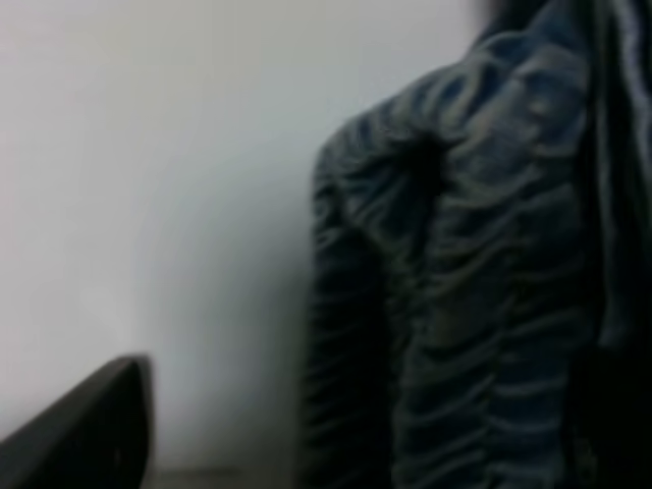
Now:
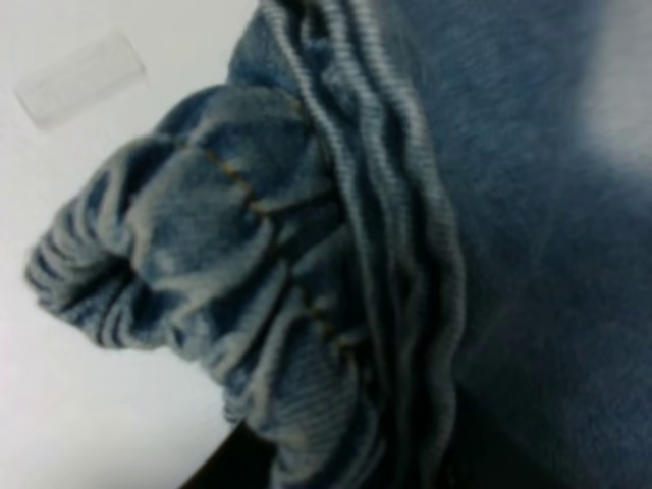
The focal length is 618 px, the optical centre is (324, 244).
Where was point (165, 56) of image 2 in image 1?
out of view
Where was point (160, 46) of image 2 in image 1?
out of view
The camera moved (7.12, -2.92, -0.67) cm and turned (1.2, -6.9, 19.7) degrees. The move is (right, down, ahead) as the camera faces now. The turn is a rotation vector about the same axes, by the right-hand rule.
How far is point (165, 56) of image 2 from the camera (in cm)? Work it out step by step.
Match in image 1: out of view, so can't triangulate
Depth by eye: about 14.6 cm
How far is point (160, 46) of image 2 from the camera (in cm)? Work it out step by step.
Match in image 1: out of view, so can't triangulate
Depth by eye: about 14.6 cm
